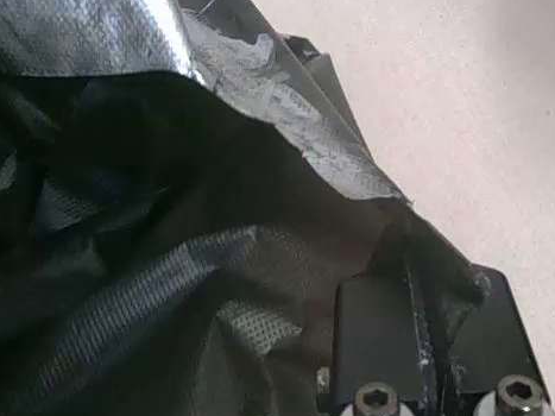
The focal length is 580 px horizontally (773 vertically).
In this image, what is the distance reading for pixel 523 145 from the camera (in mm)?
385

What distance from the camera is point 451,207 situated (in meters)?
0.44

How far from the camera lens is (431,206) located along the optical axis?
0.45 meters

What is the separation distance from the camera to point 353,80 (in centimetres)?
46.9

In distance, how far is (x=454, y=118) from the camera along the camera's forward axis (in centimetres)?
41.7

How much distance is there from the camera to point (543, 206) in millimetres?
386

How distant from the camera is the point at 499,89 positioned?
38.7 centimetres

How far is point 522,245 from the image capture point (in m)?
0.40
